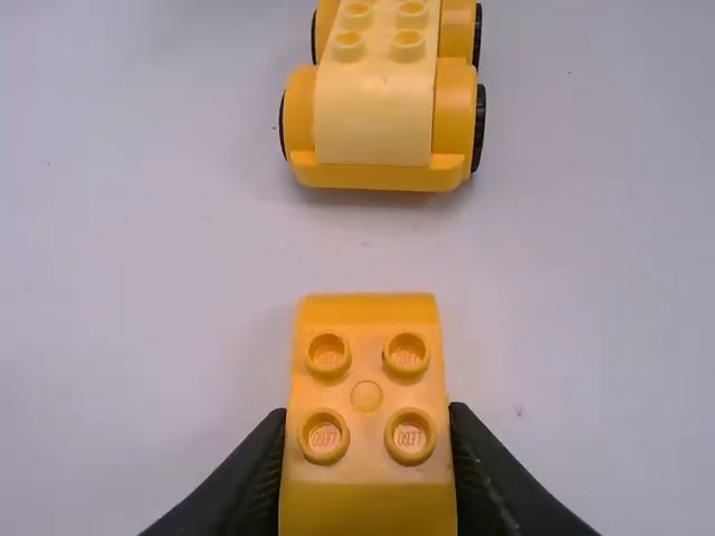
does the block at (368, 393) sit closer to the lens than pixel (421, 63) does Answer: yes
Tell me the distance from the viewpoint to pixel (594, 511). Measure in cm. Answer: about 9.2 centimeters
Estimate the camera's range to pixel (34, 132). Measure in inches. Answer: about 7.0 inches
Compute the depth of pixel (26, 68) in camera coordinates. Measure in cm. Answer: about 20.4 centimeters
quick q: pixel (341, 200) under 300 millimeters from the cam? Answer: yes
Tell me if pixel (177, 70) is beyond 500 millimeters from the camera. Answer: no
